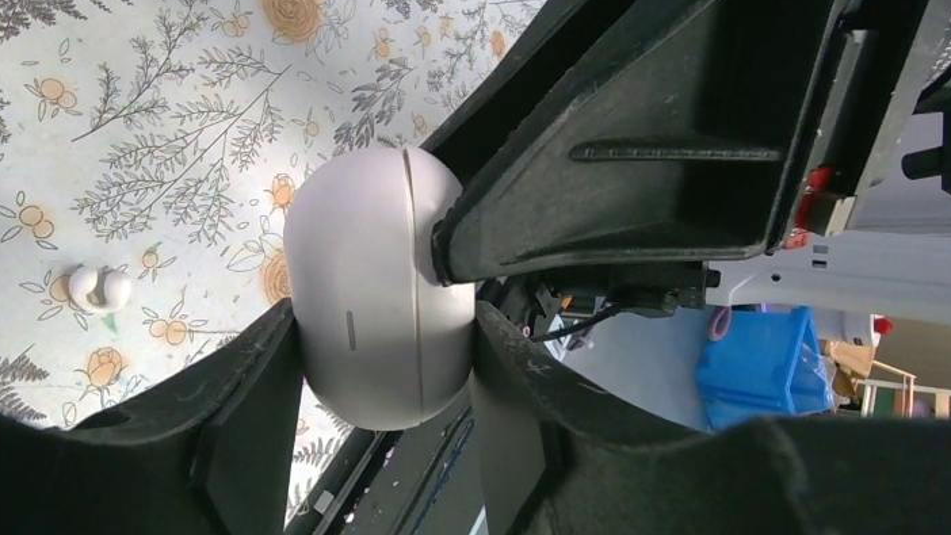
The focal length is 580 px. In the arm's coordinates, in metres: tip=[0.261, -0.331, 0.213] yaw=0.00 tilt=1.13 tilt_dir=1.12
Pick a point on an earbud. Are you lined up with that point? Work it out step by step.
Earbud: pixel (81, 281)
Where the gripper would land if it went straight down: (128, 298)
Error right in the picture ≈ -0.022 m
Error up in the picture ≈ 0.009 m
Picture right, in the arm's axes = (cos(yaw), sin(yaw)) = (cos(0.00), sin(0.00)) = (1.000, 0.000)
Picture up, in the arm's axes = (-sin(yaw), cos(yaw)) = (0.000, 1.000)
Move = error right × picture right + error up × picture up = -0.022 × (1.000, 0.000) + 0.009 × (0.000, 1.000) = (-0.022, 0.009) m
Target = tip + move = (0.261, -0.331) + (-0.022, 0.009) = (0.239, -0.322) m
Length of the move = √((-0.022)² + 0.009²) = 0.024 m
Lined up (within 0.02 m)? 0.024 ≥ 0.02, so no
